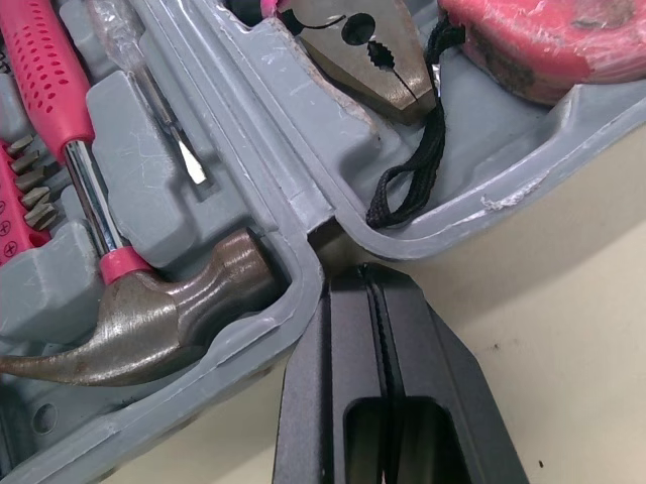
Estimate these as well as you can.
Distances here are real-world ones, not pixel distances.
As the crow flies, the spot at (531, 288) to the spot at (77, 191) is 5 inches.
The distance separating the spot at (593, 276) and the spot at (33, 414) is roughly 6 inches.
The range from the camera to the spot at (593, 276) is 4 inches.
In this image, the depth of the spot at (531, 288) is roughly 4 inches.
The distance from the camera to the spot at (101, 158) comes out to 5 inches.
